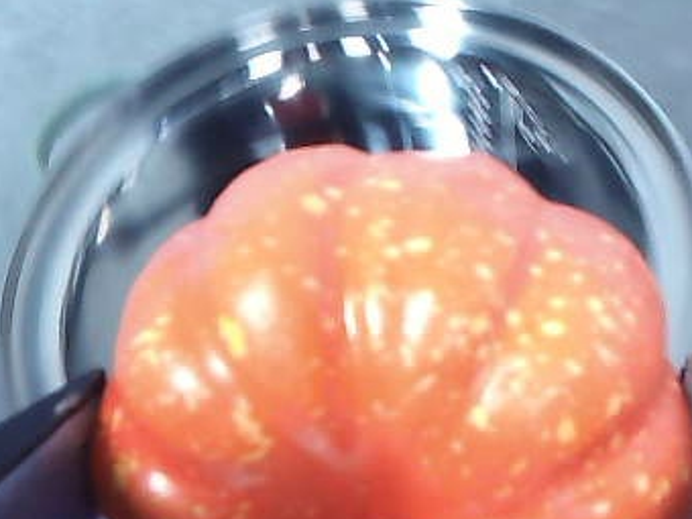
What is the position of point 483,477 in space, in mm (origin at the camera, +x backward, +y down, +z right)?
(-107, 25, 16)

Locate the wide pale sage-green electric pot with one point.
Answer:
(361, 139)

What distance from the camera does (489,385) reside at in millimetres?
107

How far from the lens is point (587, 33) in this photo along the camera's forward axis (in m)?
0.53

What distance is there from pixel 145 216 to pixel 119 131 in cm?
3.6

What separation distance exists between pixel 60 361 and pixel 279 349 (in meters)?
0.23

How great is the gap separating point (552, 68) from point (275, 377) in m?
0.26

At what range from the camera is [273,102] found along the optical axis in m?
0.38

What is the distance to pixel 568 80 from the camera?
33.1 cm

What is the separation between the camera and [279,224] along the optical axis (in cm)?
11.6

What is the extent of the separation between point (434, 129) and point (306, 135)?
0.06m

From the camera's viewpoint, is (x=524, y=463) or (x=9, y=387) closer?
(x=524, y=463)

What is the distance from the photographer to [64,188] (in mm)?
355

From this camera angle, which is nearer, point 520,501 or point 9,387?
point 520,501

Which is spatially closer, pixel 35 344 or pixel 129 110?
pixel 35 344

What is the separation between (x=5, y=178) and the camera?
1.811ft

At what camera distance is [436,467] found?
0.11 metres

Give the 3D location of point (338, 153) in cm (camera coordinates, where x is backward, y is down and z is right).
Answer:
(-13.2, -1.5, -0.1)
